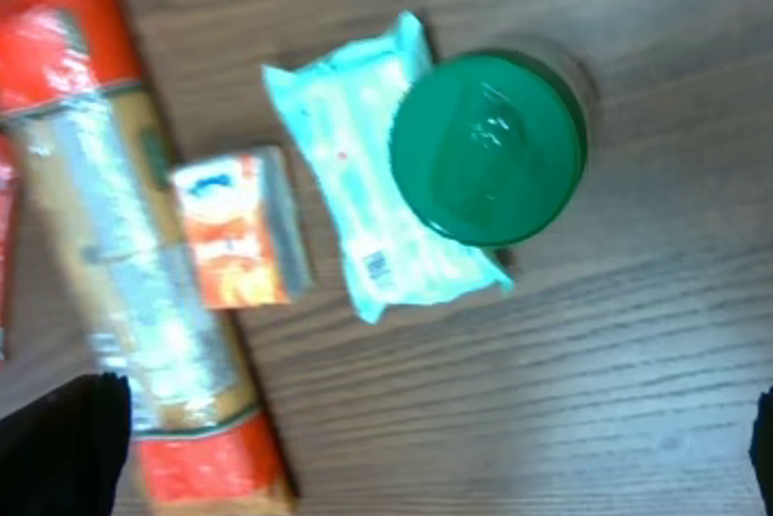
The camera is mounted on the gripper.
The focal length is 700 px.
the round green-lidded container measured width: 6.6 cm
farther object (the pale blue packet | the round green-lidded container): The pale blue packet
